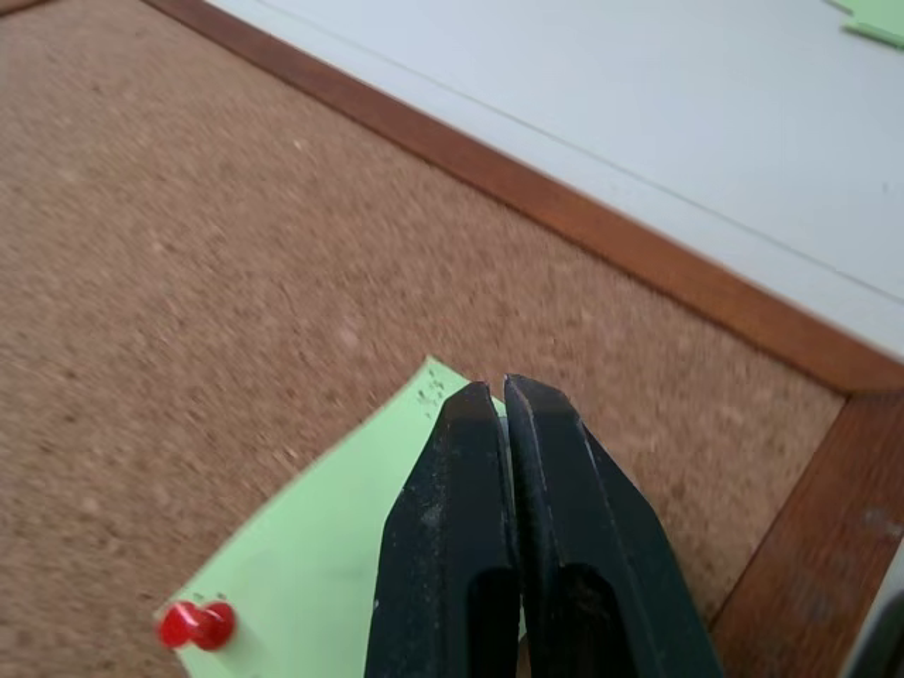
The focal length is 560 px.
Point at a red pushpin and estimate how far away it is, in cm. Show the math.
Pixel: (195, 625)
Edge pixels: (160, 624), (235, 627)
Span in pixels = √((235 - 160)² + (627 - 624)²) = 75 px
Actual span ≈ 1.3 cm
Depth = focal length × actual span / span in pixels = 560 × 1.3 / 75 = 9.7 cm
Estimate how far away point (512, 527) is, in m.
0.06
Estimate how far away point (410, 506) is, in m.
0.07
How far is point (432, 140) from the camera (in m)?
0.18
